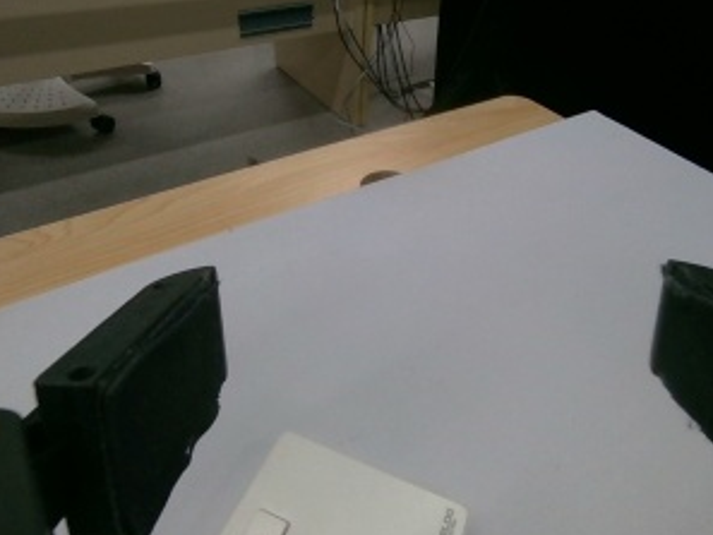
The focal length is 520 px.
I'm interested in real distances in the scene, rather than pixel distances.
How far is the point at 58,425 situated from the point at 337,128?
179.9 cm

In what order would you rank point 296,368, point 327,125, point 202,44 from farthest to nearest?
point 327,125 → point 202,44 → point 296,368

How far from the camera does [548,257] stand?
1.168ft

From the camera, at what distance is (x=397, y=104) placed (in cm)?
184.6

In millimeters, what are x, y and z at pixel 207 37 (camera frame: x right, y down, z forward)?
(-389, -607, 1377)

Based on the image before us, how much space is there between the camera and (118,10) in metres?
1.24

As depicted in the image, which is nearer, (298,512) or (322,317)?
(298,512)

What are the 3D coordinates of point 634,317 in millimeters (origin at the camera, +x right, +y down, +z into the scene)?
(175, 32, 317)

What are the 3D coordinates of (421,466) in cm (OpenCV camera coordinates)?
(3.1, 9.4, 24.5)

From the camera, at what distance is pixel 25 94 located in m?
1.64

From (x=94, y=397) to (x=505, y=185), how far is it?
0.40m

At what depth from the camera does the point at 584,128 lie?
0.50 meters

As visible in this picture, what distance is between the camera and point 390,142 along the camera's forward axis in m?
0.50

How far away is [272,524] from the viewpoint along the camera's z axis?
20.0 centimetres

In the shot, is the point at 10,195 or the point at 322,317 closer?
the point at 322,317

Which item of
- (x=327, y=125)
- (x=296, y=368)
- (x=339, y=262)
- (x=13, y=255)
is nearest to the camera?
(x=296, y=368)

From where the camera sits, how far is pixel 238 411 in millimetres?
264

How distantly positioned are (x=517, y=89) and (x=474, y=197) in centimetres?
99.5

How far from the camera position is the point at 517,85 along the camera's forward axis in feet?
4.13

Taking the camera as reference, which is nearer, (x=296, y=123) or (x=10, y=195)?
(x=10, y=195)

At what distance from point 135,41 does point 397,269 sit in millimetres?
1239

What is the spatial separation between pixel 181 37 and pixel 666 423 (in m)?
1.41

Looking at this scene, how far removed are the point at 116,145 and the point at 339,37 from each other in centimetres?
77.6
